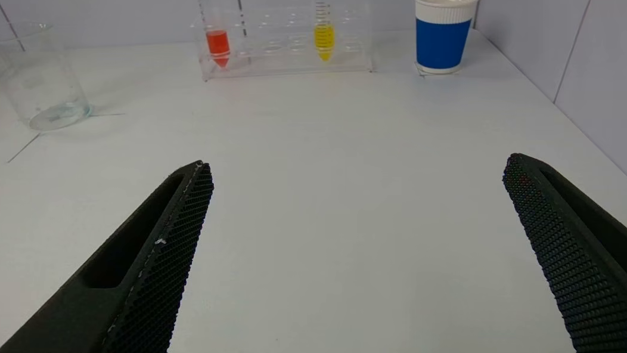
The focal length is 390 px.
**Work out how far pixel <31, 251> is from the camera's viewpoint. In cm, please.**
30.9 centimetres.

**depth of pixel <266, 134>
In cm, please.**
42.5 centimetres.

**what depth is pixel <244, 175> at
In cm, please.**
36.8 centimetres.

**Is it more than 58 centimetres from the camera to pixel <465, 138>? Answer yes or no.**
No.

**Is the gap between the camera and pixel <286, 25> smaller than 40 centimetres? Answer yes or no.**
No.

